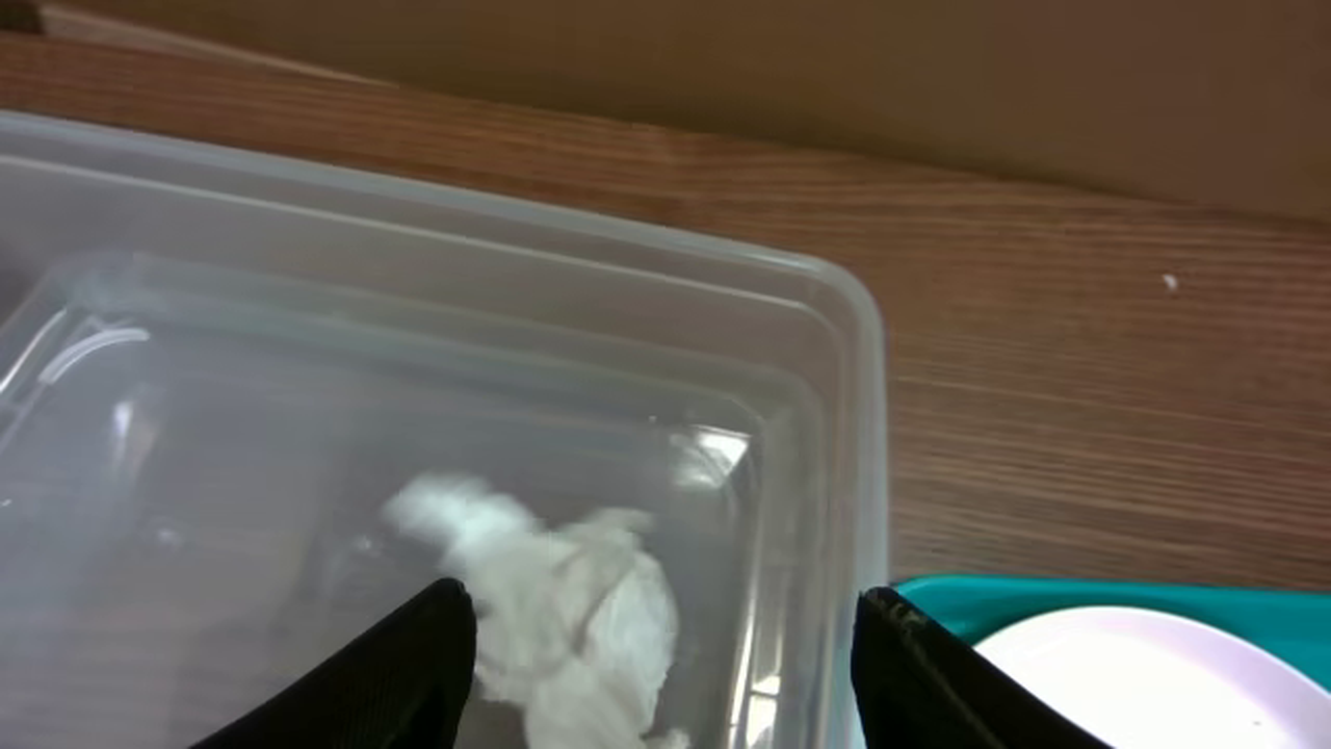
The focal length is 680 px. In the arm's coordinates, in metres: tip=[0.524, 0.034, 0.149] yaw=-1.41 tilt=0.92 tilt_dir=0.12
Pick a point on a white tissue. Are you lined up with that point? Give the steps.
White tissue: at (566, 585)
Where the gripper would land, going straight down: (645, 665)
Error right in the picture ≈ -0.025 m
Error up in the picture ≈ 0.022 m
Picture right, in the arm's axes = (cos(yaw), sin(yaw)) = (cos(-1.41), sin(-1.41)) = (0.160, -0.987)
Picture up, in the arm's axes = (-sin(yaw), cos(yaw)) = (0.987, 0.160)
Move = error right × picture right + error up × picture up = -0.025 × (0.160, -0.987) + 0.022 × (0.987, 0.160) = (0.018, 0.028) m
New position = tip + move = (0.524, 0.034) + (0.018, 0.028) = (0.542, 0.062) m
Length of the move = √(0.018² + 0.028²) = 0.033 m
Lined up (within 0.02 m)? 0.033 ≥ 0.02, so no
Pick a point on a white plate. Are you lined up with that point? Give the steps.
White plate: at (1167, 685)
Where the gripper would land, going straight down: (645, 665)
Error right in the picture ≈ 0.176 m
Error up in the picture ≈ -0.004 m
Picture right, in the arm's axes = (cos(yaw), sin(yaw)) = (cos(-1.41), sin(-1.41)) = (0.160, -0.987)
Picture up, in the arm's axes = (-sin(yaw), cos(yaw)) = (0.987, 0.160)
Move = error right × picture right + error up × picture up = 0.176 × (0.160, -0.987) + (-0.004) × (0.987, 0.160) = (0.024, -0.174) m
New position = tip + move = (0.524, 0.034) + (0.024, -0.174) = (0.548, -0.140) m
Length of the move = √(0.024² + (-0.174)²) = 0.176 m
Lined up (within 0.02 m)? 0.176 ≥ 0.02, so no
